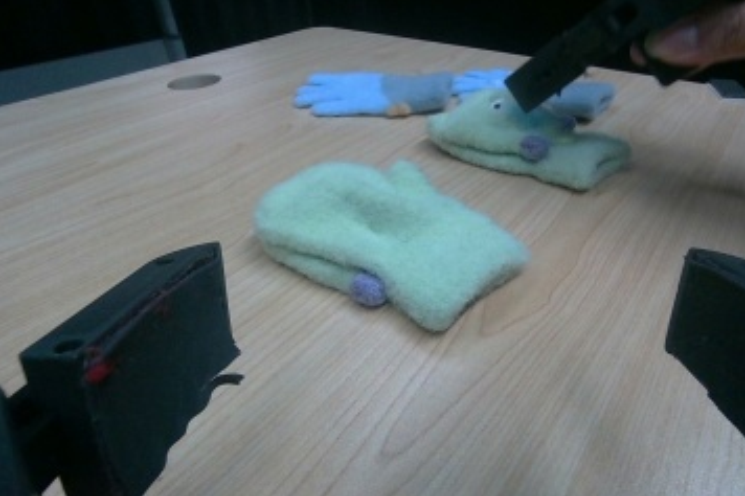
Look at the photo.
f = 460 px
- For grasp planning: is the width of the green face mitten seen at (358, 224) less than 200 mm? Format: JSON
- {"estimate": true}
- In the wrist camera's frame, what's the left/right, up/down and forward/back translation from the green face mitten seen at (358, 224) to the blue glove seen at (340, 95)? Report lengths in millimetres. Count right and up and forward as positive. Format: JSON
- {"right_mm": -33, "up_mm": 114, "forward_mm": 172}
